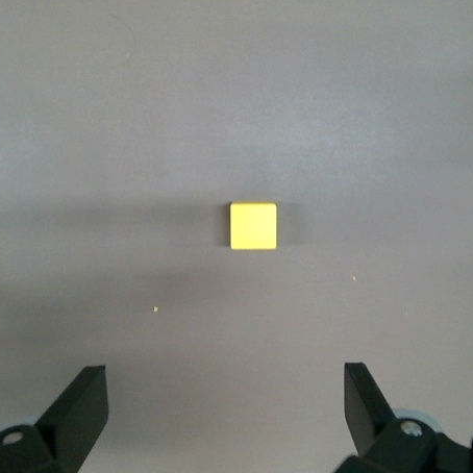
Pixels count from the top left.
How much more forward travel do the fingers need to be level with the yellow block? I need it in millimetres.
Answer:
~277 mm
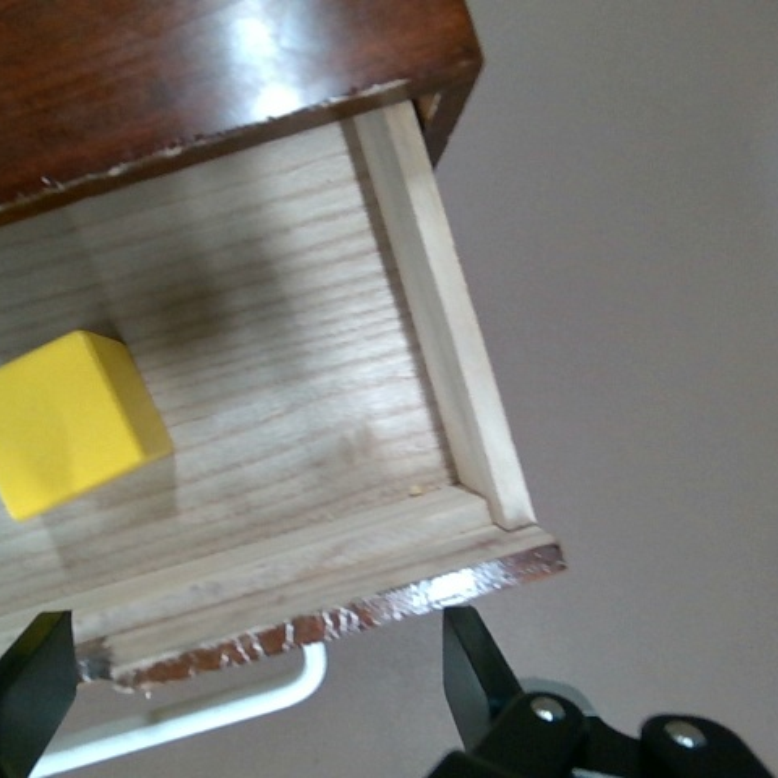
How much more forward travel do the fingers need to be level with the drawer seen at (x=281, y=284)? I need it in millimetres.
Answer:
~103 mm
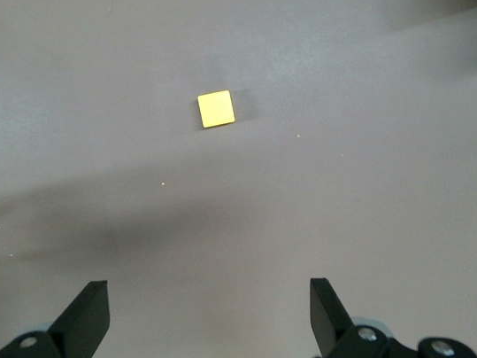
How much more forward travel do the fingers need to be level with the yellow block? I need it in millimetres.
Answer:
~378 mm
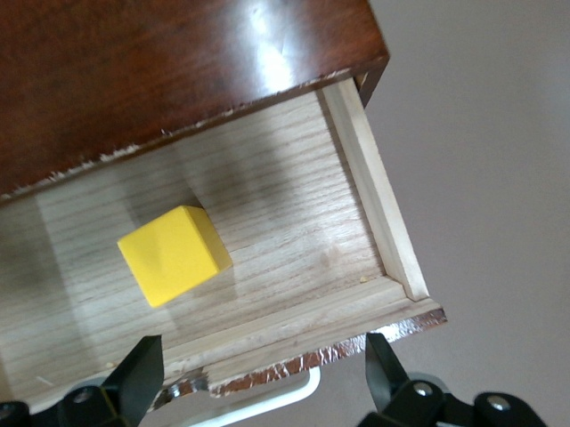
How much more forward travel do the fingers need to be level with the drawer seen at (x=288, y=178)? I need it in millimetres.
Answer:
~108 mm
